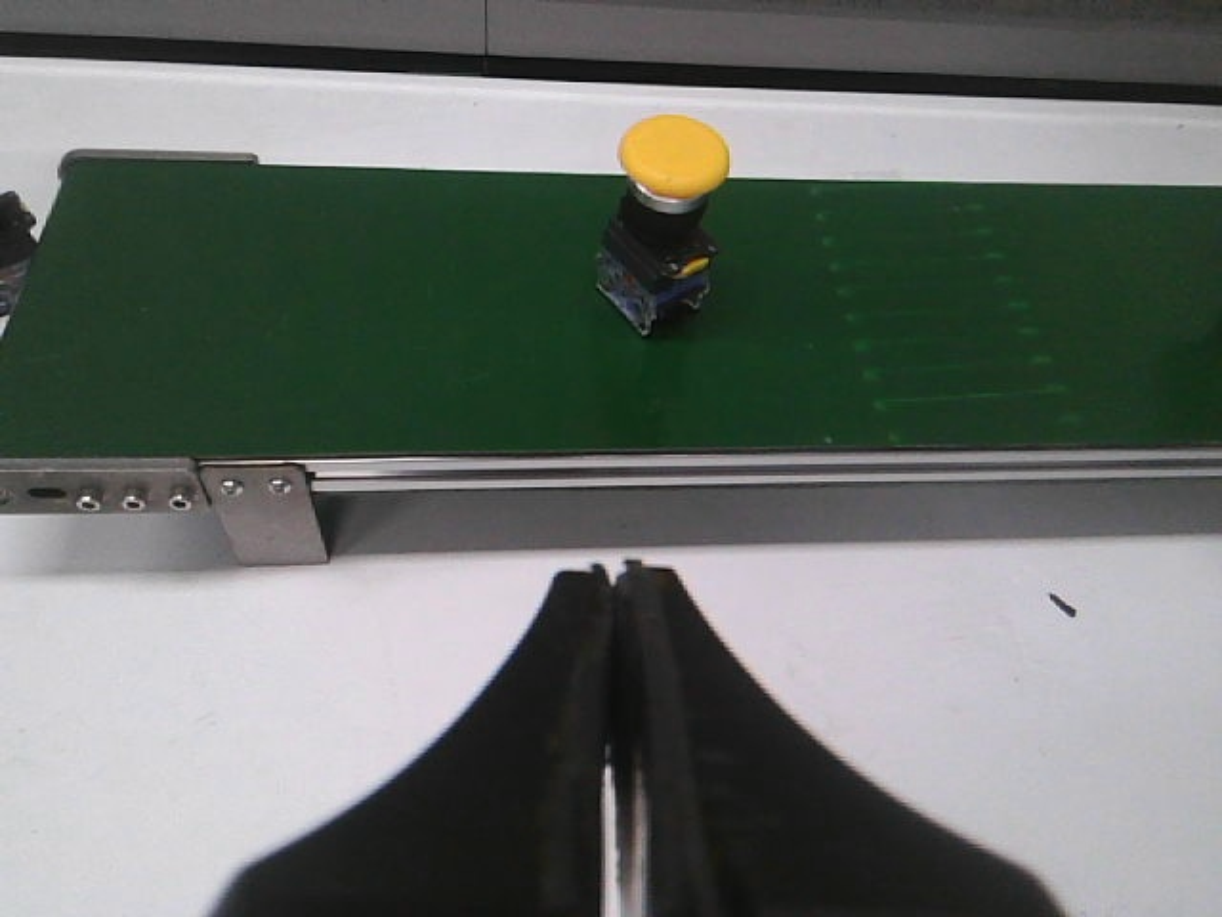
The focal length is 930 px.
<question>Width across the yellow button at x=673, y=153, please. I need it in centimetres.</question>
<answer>3.6 centimetres.</answer>
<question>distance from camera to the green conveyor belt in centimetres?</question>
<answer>34.9 centimetres.</answer>
